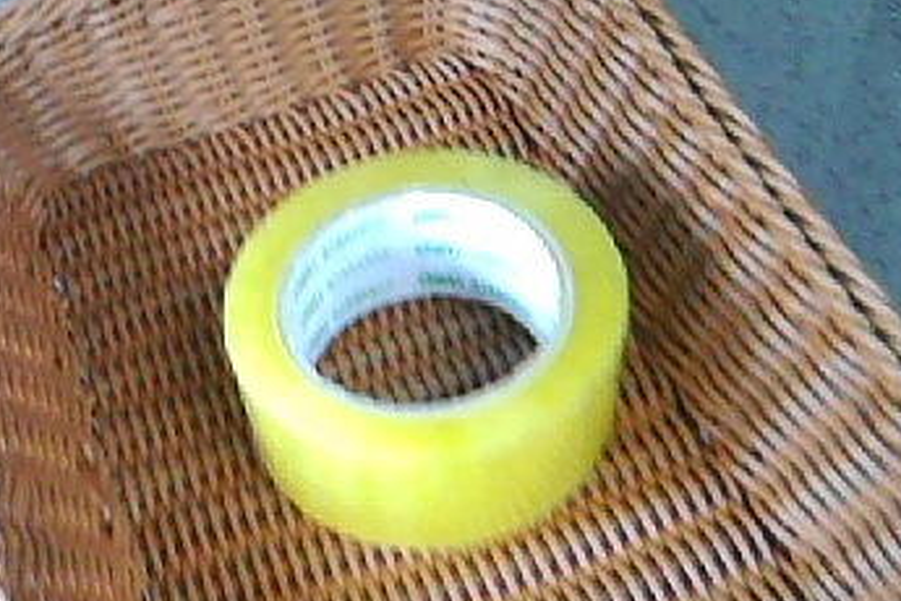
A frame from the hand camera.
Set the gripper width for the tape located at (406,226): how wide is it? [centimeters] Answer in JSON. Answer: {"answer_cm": 10.4}
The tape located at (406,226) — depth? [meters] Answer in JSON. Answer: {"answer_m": 0.381}
